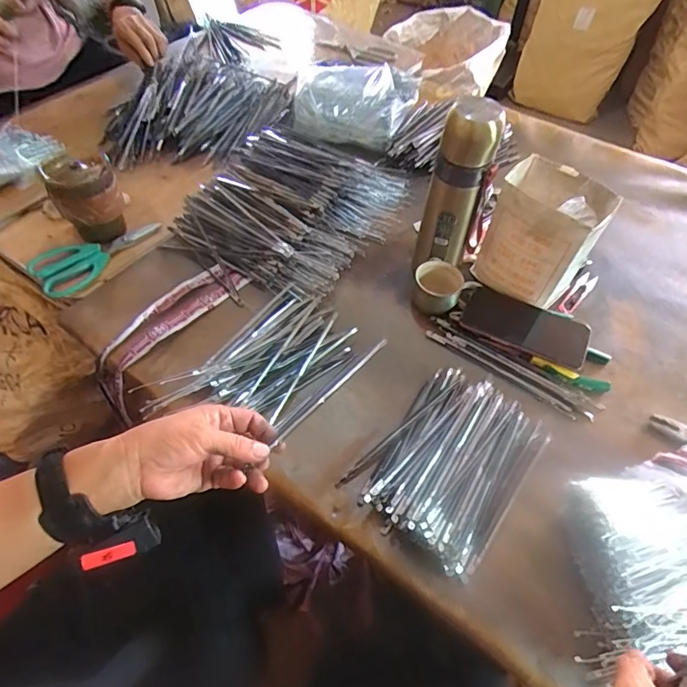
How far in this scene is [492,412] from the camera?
51.4cm

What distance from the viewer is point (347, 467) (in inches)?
19.42

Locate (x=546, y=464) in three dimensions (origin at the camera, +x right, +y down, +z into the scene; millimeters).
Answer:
(221, 132, 504)

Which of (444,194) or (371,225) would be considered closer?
(444,194)

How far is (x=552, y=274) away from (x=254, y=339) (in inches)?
14.86

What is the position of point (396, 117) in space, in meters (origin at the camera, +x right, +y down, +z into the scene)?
(0.094, -0.398, 0.814)

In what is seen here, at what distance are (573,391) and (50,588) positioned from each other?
0.630 meters

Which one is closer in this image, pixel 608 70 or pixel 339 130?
pixel 339 130

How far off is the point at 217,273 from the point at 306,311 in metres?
0.146

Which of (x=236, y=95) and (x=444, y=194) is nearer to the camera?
(x=444, y=194)

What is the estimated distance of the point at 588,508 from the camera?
1.367ft

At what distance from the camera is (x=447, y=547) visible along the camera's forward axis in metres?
0.428

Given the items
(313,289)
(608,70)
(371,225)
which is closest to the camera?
(313,289)

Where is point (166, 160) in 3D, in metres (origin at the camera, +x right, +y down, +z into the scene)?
(-0.301, -0.312, 0.790)

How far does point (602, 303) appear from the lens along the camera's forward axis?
2.148 feet

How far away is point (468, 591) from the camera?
0.430m

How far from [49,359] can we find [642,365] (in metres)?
0.840

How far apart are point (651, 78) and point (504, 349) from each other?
2.198 metres

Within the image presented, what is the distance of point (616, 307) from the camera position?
64.8 cm

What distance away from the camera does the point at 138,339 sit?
57.0 cm

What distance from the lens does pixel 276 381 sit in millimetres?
539

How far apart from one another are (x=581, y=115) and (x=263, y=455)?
232.1 cm

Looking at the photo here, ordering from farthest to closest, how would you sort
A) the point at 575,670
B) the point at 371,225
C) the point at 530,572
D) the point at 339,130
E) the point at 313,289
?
the point at 339,130, the point at 371,225, the point at 313,289, the point at 530,572, the point at 575,670
